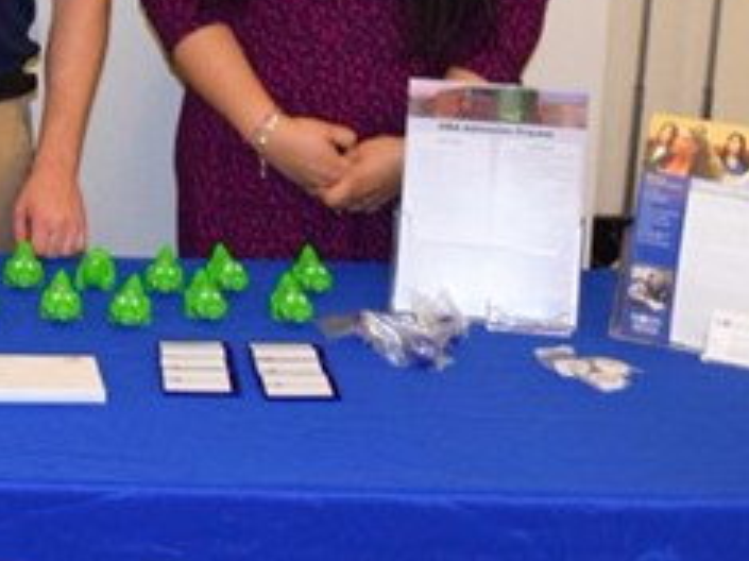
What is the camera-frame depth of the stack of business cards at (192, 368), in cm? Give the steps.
Edge pixels: (159, 369), (232, 369)
Physical size parallel to the image plane ~ 7.8 cm
Apparent size = 232 - 159 = 73 px
Focal length ~ 1590 px
Distance = focal length * physical size / apparent size = 1590 * 7.8 / 73 = 169.9 cm
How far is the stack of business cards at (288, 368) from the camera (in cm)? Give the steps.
Edge pixels: (254, 371), (329, 371)
Physical size parallel to the image plane ~ 8.0 cm
Apparent size = 329 - 254 = 75 px
Distance = focal length * physical size / apparent size = 1590 * 8.0 / 75 = 169.6 cm
